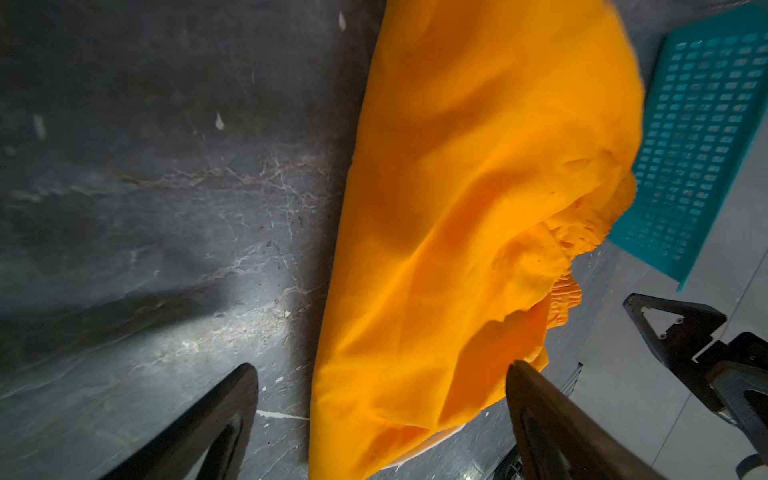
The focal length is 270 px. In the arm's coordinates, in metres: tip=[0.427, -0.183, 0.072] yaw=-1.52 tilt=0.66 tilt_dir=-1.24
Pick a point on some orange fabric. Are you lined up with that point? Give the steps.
Orange fabric: pixel (492, 182)
Going straight down, the gripper lands at: (342, 342)
Gap right in the image ≈ 0.069 m
Gap up in the image ≈ 0.060 m
Image right, in the arm's axes = (cos(yaw), sin(yaw)) = (cos(-1.52), sin(-1.52)) = (0.051, -0.999)
Image up, in the arm's axes = (-sin(yaw), cos(yaw)) = (0.999, 0.051)
Move = gap right · image right + gap up · image up = 0.069 · (0.051, -0.999) + 0.060 · (0.999, 0.051) = (0.063, -0.066) m
Goal = tip + move = (0.427, -0.183) + (0.063, -0.066) = (0.490, -0.249) m
Length of the move = √(0.063² + (-0.066)²) = 0.091 m
Lined up (within 0.02 m)? 0.091 ≥ 0.02, so no
